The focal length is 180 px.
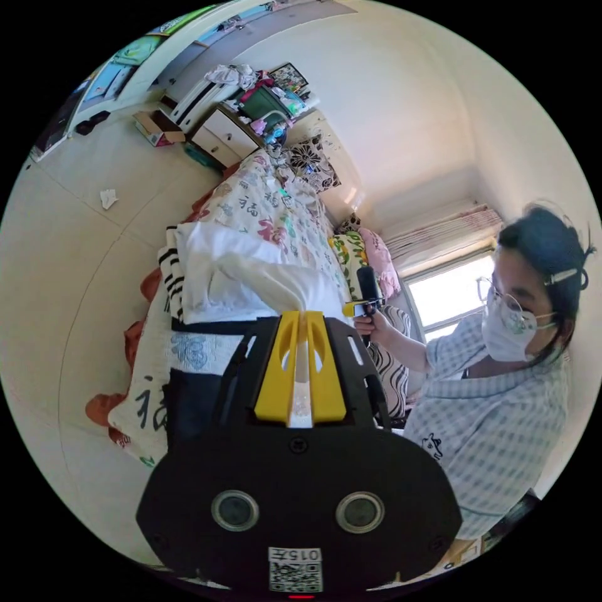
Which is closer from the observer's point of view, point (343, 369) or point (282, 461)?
point (282, 461)

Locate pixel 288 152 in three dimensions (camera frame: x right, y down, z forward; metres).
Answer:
(-0.134, -1.359, 1.177)

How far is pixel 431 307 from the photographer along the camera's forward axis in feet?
6.003

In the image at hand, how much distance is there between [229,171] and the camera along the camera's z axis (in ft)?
3.339

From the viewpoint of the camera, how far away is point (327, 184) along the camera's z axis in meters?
1.546

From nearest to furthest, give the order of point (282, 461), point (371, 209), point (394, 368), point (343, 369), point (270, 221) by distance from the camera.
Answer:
point (282, 461) → point (343, 369) → point (270, 221) → point (394, 368) → point (371, 209)

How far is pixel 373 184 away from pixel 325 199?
67.4 cm

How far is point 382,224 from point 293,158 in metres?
1.547

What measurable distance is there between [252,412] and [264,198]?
3.334 ft

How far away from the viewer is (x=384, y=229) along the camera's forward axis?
7.235ft

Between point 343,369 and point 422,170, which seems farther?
point 422,170

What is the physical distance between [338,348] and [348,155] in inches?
85.65

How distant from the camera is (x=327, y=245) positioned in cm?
147.6

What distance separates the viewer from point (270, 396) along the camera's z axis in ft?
0.219

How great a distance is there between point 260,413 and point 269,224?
33.34 inches

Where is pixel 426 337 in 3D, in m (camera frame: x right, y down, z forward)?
(1.437, 0.347, 1.749)

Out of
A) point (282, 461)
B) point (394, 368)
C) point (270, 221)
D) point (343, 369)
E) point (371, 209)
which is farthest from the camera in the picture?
point (371, 209)

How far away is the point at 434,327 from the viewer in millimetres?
1718

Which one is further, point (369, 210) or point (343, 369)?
point (369, 210)

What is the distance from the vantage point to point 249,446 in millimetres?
44

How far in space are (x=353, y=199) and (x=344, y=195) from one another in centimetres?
15.0

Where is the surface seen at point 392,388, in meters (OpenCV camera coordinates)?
(0.682, 0.626, 1.176)

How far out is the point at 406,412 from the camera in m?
1.170
